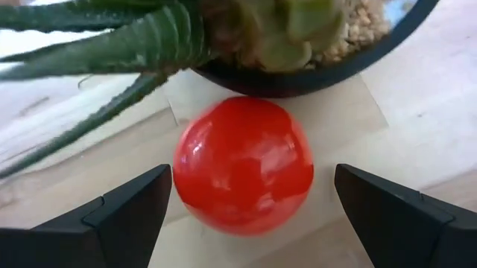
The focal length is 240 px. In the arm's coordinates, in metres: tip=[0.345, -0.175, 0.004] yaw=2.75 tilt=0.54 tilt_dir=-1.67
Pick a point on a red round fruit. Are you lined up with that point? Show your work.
Red round fruit: pixel (244, 165)
Going straight down, the gripper lands at: (261, 174)
Gap right in the image ≈ -0.003 m
Gap up in the image ≈ 0.003 m
Image right, in the arm's axes = (cos(yaw), sin(yaw)) = (cos(2.75), sin(2.75)) = (-0.924, 0.382)
Image up, in the arm's axes = (-sin(yaw), cos(yaw)) = (-0.382, -0.924)
Move = gap right × image right + gap up × image up = -0.003 × (-0.924, 0.382) + 0.003 × (-0.382, -0.924) = (0.002, -0.004) m
Goal = tip + move = (0.345, -0.175) + (0.002, -0.004) = (0.347, -0.179) m
Length of the move = √(0.002² + (-0.004)²) = 0.004 m
Lined up (within 0.02 m)? 0.004 < 0.02, so yes
